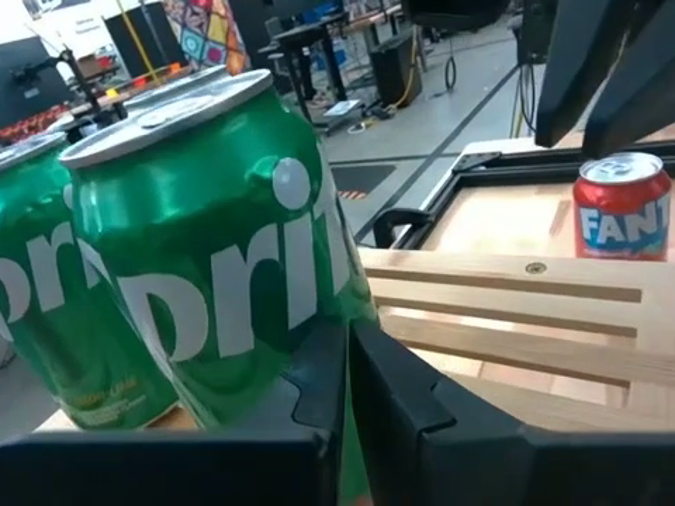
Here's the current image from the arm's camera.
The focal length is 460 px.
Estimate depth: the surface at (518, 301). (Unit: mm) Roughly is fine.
201 mm
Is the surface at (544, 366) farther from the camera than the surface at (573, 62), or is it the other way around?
the surface at (544, 366)
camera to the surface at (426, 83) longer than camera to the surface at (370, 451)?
yes
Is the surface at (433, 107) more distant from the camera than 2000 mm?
yes
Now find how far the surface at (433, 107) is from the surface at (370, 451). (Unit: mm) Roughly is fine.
4270 mm
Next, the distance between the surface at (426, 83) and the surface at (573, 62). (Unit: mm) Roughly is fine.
5128 mm
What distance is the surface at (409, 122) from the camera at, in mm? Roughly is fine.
3921 mm
